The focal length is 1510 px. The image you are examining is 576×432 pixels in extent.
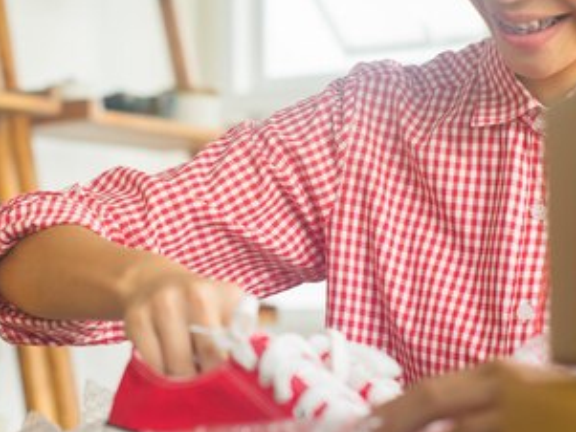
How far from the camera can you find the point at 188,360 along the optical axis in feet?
2.94

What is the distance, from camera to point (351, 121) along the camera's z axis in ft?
4.95

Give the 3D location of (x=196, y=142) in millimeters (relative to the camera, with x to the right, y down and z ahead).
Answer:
(-235, -189, 3854)

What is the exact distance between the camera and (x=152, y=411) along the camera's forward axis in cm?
86

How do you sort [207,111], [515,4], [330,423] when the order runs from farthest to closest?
[207,111], [515,4], [330,423]

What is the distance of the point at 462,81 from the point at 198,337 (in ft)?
2.29

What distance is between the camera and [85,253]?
1.16 meters

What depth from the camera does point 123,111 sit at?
3620 mm

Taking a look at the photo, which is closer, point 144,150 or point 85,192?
point 85,192

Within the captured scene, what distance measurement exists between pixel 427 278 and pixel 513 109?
0.18 meters

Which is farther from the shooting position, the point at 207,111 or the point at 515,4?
the point at 207,111

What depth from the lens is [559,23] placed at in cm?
134

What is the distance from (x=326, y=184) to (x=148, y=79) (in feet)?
8.90

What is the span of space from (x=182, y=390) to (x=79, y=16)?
3.19m

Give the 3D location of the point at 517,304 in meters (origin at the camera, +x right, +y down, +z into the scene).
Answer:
(0.21, 0.08, 1.40)

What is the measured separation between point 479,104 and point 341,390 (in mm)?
656

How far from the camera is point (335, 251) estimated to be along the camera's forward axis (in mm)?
1490

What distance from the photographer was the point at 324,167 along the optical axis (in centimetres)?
150

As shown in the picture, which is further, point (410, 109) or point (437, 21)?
point (437, 21)

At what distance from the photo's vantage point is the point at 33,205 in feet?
4.07

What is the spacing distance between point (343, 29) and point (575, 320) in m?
3.47

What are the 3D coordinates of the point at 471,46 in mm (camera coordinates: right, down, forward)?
(189, -175, 1556)

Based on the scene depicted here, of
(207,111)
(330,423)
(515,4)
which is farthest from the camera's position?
(207,111)
